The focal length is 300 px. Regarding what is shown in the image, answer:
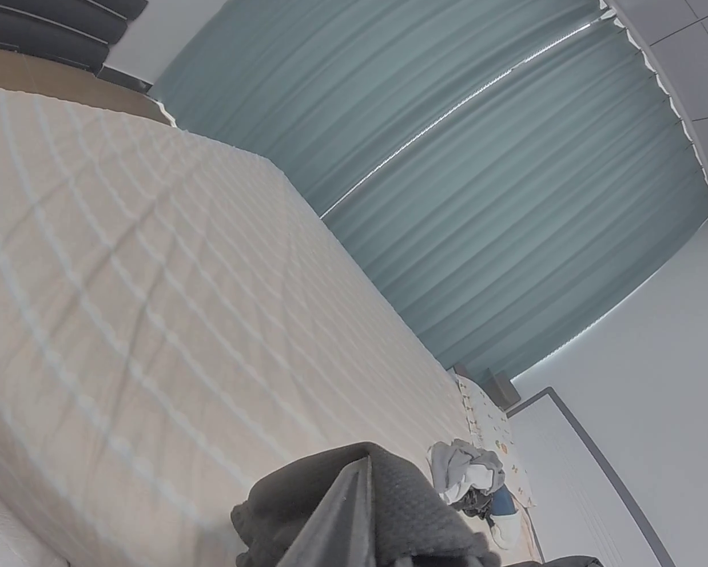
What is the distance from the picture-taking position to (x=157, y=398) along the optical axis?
0.288m

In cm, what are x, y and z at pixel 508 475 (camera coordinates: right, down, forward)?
(64.5, 80.1, 99.3)

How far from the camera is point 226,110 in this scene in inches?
69.15

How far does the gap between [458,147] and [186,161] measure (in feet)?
4.799

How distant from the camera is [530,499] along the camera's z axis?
99.6cm

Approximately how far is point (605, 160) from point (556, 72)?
63.6 centimetres

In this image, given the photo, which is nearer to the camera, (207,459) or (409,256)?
(207,459)

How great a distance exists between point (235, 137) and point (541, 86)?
193.2cm

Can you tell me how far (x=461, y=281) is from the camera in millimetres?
1798

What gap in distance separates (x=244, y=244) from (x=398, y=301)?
1330 mm

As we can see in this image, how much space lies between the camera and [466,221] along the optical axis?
5.599 ft

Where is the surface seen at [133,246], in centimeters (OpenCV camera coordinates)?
(-33.3, -6.2, 39.4)

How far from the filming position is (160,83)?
1.761m

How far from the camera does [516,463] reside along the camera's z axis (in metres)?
1.047

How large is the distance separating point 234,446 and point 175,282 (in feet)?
0.853

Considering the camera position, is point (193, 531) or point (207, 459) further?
point (207, 459)

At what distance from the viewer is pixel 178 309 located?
0.399 meters

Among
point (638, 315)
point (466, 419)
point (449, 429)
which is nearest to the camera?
point (449, 429)

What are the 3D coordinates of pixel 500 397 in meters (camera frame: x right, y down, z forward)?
(0.948, 0.731, 1.706)

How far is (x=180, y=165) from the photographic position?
2.162ft

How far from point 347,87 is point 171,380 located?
1841 millimetres

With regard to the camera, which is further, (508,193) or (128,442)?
(508,193)

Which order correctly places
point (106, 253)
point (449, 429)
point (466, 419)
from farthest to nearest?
point (466, 419) > point (449, 429) > point (106, 253)
